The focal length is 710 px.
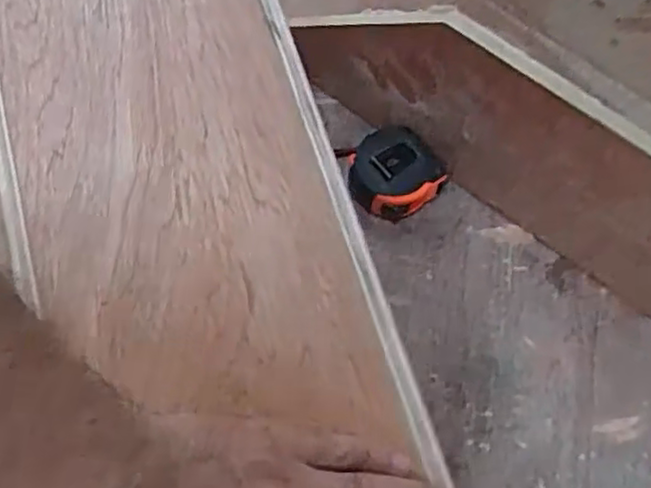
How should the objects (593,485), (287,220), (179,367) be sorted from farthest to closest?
(593,485) > (287,220) > (179,367)

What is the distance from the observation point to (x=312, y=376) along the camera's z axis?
356mm

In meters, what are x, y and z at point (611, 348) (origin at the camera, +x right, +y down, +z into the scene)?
(0.218, 0.080, 0.532)

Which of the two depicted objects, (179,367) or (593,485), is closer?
(179,367)

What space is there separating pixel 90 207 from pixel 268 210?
0.092 m

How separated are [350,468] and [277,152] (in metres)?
0.179

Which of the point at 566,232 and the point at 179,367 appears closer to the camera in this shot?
the point at 179,367

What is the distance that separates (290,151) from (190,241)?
0.079 m

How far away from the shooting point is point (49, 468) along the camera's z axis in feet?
0.868

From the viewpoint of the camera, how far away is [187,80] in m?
0.415

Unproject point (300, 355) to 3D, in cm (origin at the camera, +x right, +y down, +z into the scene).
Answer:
(-1.3, 5.7, 35.9)

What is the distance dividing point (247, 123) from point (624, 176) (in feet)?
0.776

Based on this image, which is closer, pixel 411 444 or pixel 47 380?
pixel 47 380

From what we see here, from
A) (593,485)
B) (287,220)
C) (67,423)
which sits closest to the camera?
(67,423)

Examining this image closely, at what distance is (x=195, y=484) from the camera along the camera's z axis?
0.946 ft

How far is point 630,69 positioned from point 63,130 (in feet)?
1.471

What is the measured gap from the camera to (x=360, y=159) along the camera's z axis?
541mm

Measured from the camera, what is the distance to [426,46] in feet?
1.538

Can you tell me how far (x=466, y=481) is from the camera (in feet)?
1.627

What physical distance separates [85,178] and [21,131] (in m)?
0.040

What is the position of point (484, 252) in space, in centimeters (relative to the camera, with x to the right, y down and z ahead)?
(12.7, 0.7, 55.9)

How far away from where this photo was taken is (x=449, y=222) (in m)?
0.568

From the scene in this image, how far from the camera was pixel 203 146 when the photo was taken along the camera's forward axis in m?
0.395
